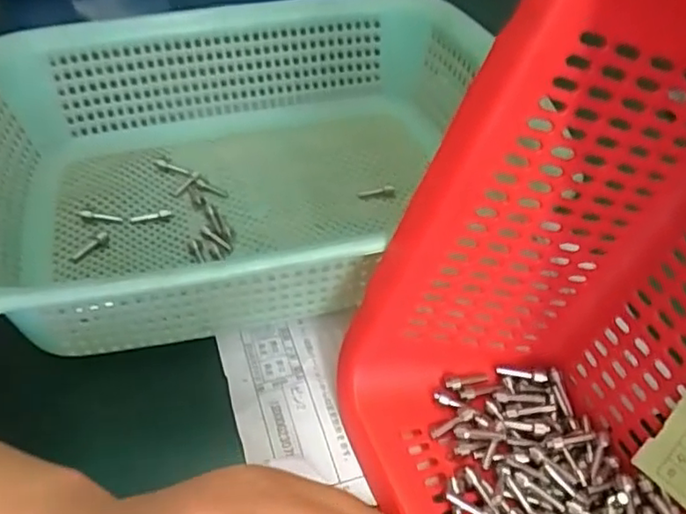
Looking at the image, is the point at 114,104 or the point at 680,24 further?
the point at 114,104

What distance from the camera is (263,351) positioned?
31.6 cm

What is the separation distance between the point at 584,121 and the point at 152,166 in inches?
10.75

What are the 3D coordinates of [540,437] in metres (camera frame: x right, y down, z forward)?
(0.085, 0.078, 0.270)

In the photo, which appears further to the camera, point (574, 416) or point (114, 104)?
point (114, 104)

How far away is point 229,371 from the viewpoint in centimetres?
30.4

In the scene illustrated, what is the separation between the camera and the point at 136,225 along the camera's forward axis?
1.206ft

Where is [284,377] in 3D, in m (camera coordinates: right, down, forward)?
(-0.029, 0.059, 0.307)

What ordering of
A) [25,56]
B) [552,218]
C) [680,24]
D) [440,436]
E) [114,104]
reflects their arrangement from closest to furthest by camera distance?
[680,24] → [552,218] → [440,436] → [25,56] → [114,104]

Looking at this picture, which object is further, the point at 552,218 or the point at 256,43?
the point at 256,43

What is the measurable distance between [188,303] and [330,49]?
21.7cm

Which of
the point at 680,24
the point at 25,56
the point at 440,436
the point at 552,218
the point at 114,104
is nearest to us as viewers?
the point at 680,24

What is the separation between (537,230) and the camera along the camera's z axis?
0.803ft

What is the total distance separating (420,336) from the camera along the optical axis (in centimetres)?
27.3

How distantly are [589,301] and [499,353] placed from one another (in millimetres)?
46

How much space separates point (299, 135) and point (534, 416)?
24.2 cm

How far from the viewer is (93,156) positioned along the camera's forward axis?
401 mm

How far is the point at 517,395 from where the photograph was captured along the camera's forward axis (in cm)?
28.7

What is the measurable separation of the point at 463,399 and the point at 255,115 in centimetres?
24.3

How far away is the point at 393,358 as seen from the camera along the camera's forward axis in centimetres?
27.6

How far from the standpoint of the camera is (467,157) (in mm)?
220

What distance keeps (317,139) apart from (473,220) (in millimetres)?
214

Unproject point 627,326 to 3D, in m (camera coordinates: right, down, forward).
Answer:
(0.121, 0.030, 0.268)
